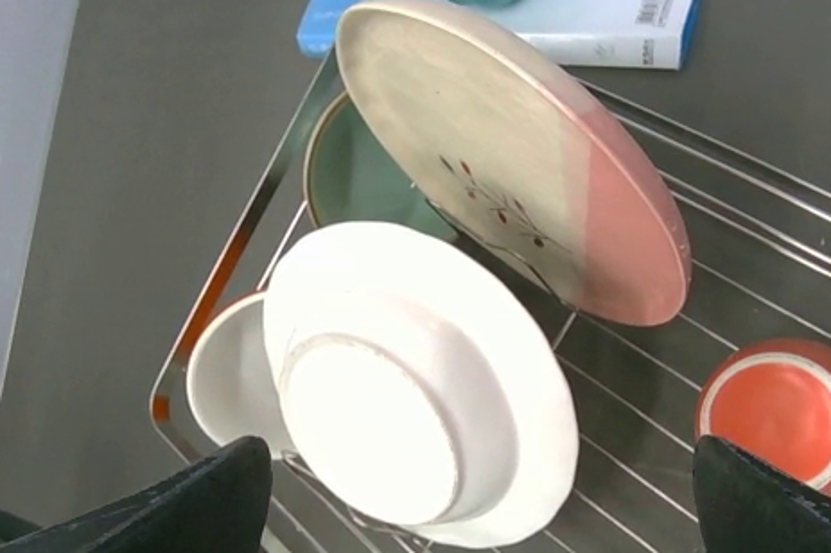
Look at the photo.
**Question:** After flipping this image so top swaps with bottom, is the blue book on the left or right?
A: left B: right
**Answer:** B

**Question:** To push the blue book off the farther of the photo's left and right edges, which side of it do I poke, right or left?
A: left B: right
**Answer:** B

